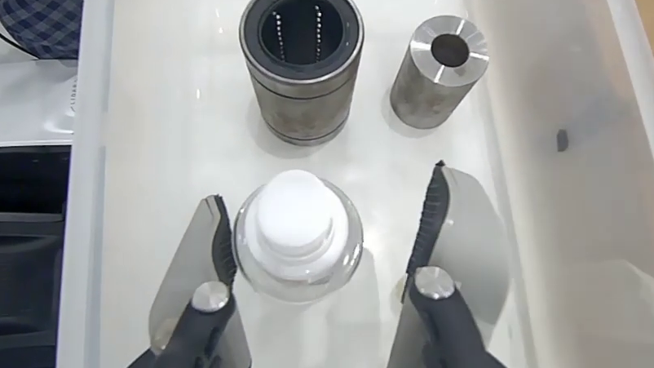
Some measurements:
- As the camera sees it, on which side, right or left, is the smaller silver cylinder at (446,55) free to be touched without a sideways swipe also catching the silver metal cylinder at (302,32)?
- right
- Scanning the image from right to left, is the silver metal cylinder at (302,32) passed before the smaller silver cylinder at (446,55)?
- no
